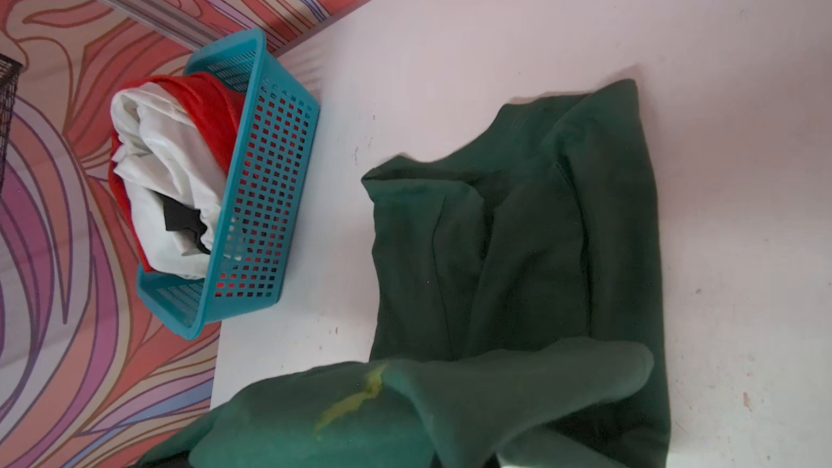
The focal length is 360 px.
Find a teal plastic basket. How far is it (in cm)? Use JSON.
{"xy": [239, 286], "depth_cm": 44.9}
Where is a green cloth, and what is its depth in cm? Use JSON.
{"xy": [516, 230], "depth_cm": 28.7}
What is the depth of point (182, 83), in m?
0.440
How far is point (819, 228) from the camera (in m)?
0.200
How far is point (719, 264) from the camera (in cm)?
22.4
